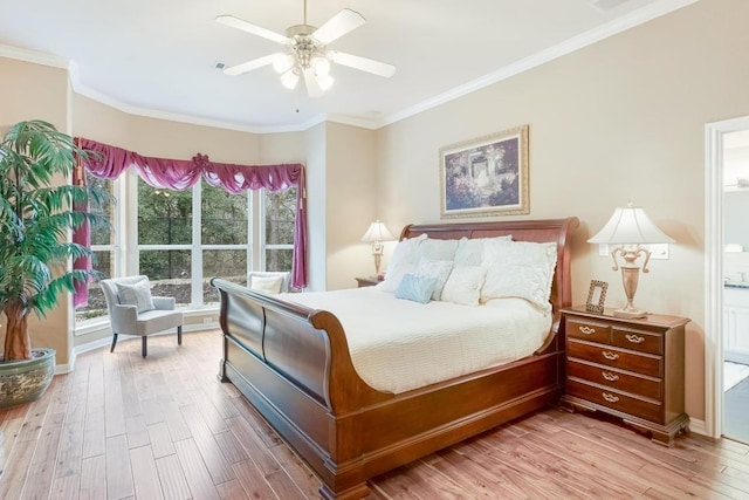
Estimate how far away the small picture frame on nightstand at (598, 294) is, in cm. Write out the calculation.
Endpoints: (599, 280), (593, 313)
Real size ≈ 24.8 cm
Size in pixels = √((599 − 593)² + (313 − 280)²) = 34 px
Focal length ≈ 390 px
Distance from the camera = focal length × real size / size in pixels = 390 × 24.8 / 34 = 284.5 cm
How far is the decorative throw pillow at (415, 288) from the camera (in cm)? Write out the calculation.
Endpoints: (398, 284), (434, 292)
Real size ≈ 31.5 cm
Size in pixels = √((434 − 398)² + (292 − 284)²) = 37 px
Distance from the camera = focal length × real size / size in pixels = 390 × 31.5 / 37 = 332.0 cm
